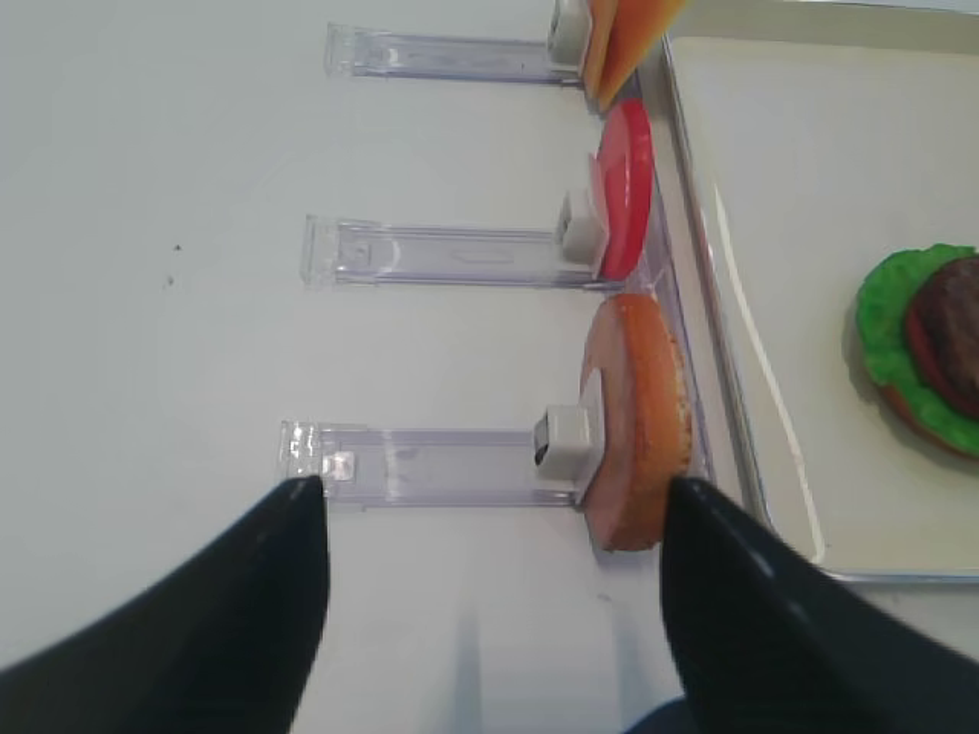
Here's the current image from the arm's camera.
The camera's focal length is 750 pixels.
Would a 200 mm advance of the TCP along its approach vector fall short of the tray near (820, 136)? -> yes
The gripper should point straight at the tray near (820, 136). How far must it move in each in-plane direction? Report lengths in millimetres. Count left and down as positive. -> [-199, -15]
